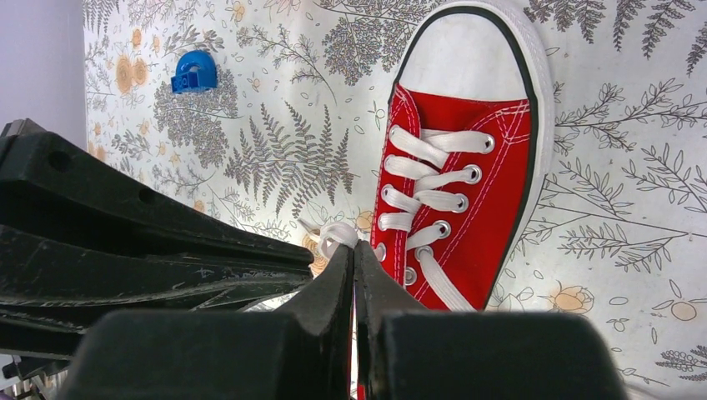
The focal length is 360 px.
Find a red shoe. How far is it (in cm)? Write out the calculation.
Position in the image: (467, 152)
Opposite edges: (385, 143), (549, 165)
Size in pixels = √((549 - 385)² + (165 - 143)²) = 165 px
Real size ≈ 8.7 cm
Depth = focal length · real size / size in pixels = 360 · 8.7 / 165 = 19.0 cm
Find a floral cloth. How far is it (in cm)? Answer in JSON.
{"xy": [258, 149], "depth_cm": 32.9}
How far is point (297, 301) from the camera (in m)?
0.085
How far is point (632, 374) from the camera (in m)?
0.190
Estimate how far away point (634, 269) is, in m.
0.183
